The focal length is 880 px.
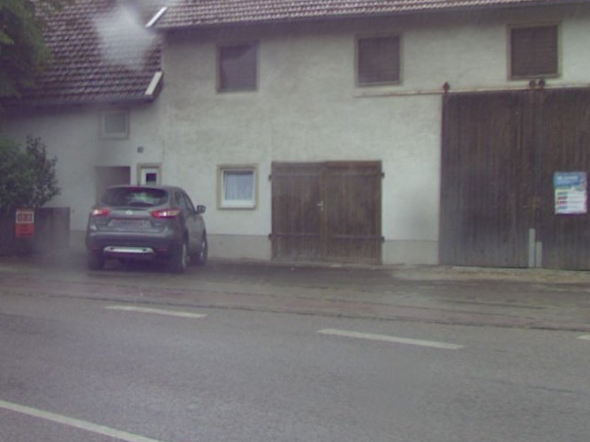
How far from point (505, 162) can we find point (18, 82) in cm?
1051

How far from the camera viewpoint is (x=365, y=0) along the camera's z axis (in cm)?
1948

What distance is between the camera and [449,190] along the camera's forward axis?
1925 centimetres

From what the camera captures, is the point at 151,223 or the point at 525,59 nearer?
the point at 151,223

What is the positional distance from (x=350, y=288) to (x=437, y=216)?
233 inches

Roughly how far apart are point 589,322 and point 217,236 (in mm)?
10896

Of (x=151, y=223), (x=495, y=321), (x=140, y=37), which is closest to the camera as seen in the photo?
(x=495, y=321)

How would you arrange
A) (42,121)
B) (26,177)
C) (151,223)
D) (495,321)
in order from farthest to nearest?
(42,121), (26,177), (151,223), (495,321)

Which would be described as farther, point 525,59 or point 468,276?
point 525,59

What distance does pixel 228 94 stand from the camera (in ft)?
66.3

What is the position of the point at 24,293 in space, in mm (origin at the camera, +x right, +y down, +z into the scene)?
(-3973, 1057, 12612)

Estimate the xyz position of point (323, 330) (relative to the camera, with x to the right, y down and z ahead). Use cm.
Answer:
(26, 110, 950)

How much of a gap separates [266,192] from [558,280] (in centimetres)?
639

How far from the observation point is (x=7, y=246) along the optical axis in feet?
58.2

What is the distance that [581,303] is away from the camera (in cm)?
1238

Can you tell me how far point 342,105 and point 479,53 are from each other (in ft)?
9.60

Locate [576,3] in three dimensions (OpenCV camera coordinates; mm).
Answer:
(5274, -4088, 18114)

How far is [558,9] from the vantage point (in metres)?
18.9

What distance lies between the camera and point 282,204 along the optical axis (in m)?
20.0

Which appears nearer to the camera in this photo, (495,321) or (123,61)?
(495,321)

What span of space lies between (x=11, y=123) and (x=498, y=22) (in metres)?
11.5

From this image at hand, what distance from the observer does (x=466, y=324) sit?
10.4 meters

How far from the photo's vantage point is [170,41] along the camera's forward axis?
20497 millimetres
